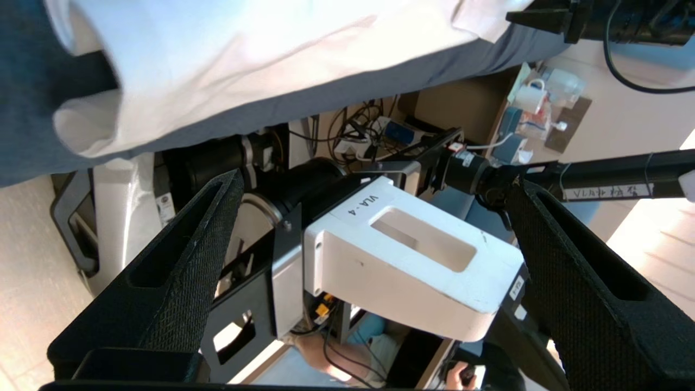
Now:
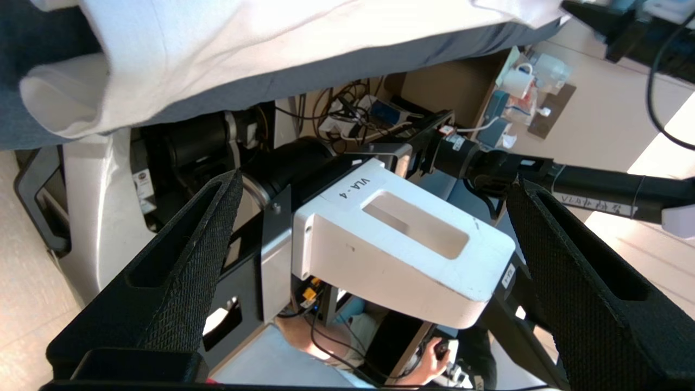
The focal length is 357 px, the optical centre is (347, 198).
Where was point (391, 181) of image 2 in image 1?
[399, 198]
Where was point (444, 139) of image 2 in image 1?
[453, 156]
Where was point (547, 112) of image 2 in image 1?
[563, 126]
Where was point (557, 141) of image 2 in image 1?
[575, 154]
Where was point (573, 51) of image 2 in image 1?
[586, 65]
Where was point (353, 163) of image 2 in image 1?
[361, 181]
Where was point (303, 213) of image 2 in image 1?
[313, 230]
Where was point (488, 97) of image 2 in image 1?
[501, 114]
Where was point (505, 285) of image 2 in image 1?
[513, 297]
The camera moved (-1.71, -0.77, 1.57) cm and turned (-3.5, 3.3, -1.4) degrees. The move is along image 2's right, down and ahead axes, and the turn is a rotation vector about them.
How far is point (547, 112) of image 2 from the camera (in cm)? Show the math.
Same point in image 1: (563, 126)
Lens distortion: small
Corrected for the turn = (563, 126) rotated by (3.5, -3.3, 1.4) degrees = (540, 111)
Shift in x = 540 - 547 = -7 px, too small to triangulate
Estimated depth: about 152.8 cm
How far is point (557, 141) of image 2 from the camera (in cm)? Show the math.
Same point in image 1: (575, 154)
Lens distortion: small
Corrected for the turn = (575, 154) rotated by (3.5, -3.3, 1.4) degrees = (550, 139)
Shift in x = 550 - 557 = -7 px, too small to triangulate
Estimated depth: about 155.7 cm
